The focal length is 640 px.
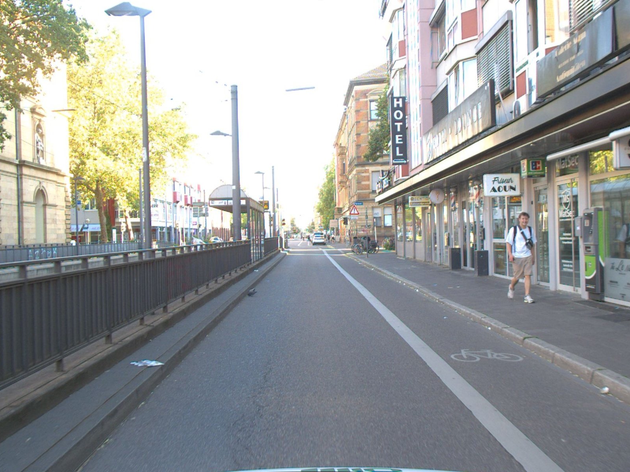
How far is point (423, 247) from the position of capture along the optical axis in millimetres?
29469

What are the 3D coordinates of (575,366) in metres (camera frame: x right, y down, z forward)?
(2.97, 1.41, 7.22)

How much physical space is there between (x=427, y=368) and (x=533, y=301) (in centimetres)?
617

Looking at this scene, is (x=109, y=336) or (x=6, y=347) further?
(x=109, y=336)

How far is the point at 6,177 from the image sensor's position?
40171 millimetres

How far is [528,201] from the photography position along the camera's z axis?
622 inches

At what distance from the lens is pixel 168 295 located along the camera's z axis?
32.7 ft

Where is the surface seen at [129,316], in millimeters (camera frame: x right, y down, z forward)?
(-2245, 933, 7728)

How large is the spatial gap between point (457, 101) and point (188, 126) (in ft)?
146

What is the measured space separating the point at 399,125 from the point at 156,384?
80.2ft

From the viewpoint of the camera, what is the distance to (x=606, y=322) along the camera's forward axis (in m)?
9.68

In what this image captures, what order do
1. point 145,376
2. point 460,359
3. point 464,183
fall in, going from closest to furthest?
point 145,376
point 460,359
point 464,183

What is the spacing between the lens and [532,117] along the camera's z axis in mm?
12216

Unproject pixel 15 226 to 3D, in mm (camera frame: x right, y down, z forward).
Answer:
(-19422, -586, 41411)

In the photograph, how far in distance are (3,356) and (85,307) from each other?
69.2 inches

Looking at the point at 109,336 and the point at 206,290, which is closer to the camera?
the point at 109,336

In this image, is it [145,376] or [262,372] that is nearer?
[145,376]

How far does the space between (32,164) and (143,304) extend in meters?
38.4

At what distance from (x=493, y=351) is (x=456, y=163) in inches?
423

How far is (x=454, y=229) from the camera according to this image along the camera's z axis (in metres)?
23.9

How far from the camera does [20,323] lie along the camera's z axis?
4852mm

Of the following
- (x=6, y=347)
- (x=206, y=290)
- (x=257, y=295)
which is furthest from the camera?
(x=257, y=295)

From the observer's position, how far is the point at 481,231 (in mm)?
20488
